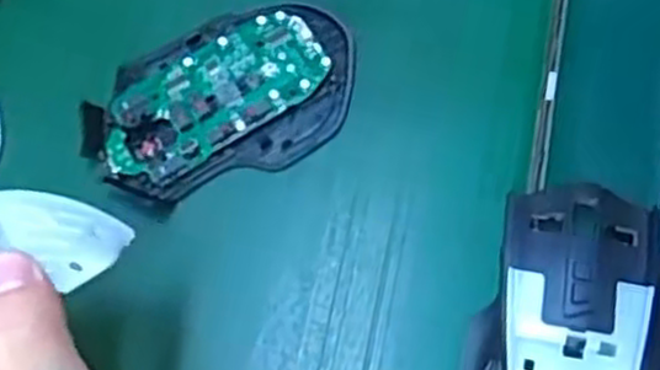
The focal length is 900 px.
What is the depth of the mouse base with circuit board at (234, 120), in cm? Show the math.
Edges: (81, 154), (354, 53)
Actual size ≈ 12.5 cm
Size in pixels = √((354 − 81)² + (154 − 53)²) = 291 px
Depth = focal length × actual size ÷ size in pixels = 900 × 12.5 ÷ 291 = 38.7 cm
